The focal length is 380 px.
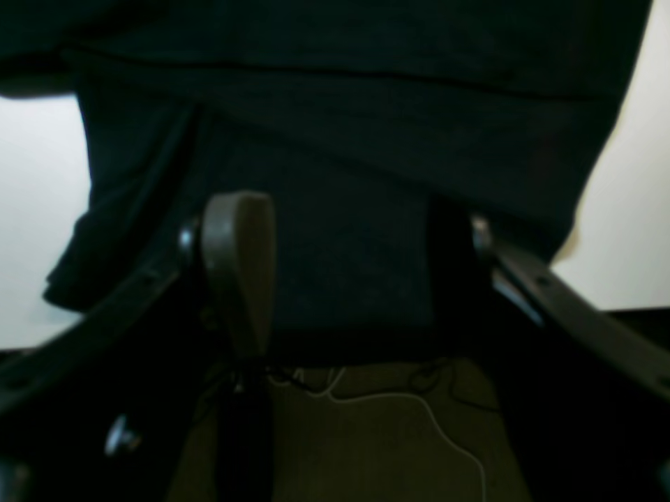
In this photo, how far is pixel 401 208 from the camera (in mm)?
176

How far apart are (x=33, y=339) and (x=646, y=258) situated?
280 millimetres

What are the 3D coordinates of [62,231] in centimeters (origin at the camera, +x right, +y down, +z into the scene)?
(-11.6, -0.8, 16.7)

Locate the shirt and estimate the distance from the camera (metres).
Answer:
(355, 104), 0.183 metres

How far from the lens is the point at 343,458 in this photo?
871mm

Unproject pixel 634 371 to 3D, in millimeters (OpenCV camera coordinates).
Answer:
(42, 17, 52)

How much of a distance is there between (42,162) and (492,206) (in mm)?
203

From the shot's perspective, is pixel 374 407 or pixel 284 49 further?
pixel 374 407

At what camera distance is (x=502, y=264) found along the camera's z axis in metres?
0.08

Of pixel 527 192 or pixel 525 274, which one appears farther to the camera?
pixel 527 192

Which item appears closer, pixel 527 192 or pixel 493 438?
pixel 527 192

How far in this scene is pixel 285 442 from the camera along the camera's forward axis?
868 millimetres

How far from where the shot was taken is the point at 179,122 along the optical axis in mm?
175

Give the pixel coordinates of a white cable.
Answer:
(433, 417)

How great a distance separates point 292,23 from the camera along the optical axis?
0.613 ft

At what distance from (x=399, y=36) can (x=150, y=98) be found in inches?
4.82

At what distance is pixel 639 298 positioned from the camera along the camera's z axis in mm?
178

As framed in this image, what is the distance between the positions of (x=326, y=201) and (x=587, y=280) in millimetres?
130

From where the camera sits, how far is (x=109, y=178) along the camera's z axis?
16.9 centimetres
